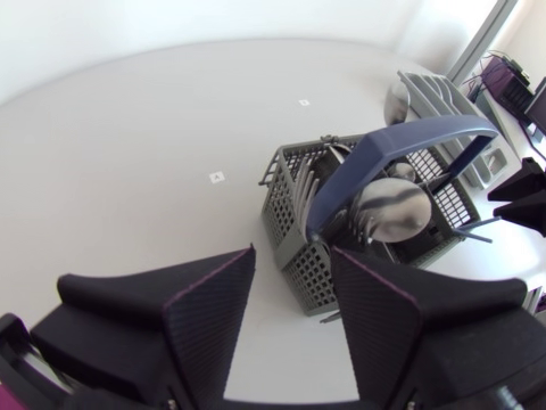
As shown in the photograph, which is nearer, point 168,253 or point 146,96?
point 168,253

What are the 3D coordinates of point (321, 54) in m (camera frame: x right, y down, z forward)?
(0.121, -0.389, 0.578)

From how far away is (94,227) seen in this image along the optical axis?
0.861ft

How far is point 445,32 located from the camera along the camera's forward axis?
0.792 metres

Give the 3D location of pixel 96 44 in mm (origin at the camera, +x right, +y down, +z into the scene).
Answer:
(-385, -323, 370)

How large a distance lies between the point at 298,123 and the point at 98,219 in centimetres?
33.9

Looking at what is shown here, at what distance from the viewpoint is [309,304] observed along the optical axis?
25.5cm

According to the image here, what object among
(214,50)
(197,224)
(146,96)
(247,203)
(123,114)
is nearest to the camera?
(197,224)

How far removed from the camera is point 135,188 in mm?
300

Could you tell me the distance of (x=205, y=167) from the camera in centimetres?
33.7

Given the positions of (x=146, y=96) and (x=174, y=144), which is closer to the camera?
(x=174, y=144)

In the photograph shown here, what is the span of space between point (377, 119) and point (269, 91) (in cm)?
22.8

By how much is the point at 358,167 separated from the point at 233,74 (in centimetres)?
41.4

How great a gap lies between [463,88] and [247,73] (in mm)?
1422

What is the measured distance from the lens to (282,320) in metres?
0.263

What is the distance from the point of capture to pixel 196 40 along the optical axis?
0.495 m

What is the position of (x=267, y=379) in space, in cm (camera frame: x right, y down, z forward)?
(-0.9, 18.4, 22.7)

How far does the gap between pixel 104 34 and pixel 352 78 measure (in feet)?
1.908

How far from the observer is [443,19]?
715mm

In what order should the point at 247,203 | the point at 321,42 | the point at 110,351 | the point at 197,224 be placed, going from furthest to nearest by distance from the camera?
the point at 321,42 → the point at 247,203 → the point at 197,224 → the point at 110,351

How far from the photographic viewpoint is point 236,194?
1.077 ft

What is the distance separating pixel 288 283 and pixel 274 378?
0.367 ft

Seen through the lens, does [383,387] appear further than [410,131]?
No
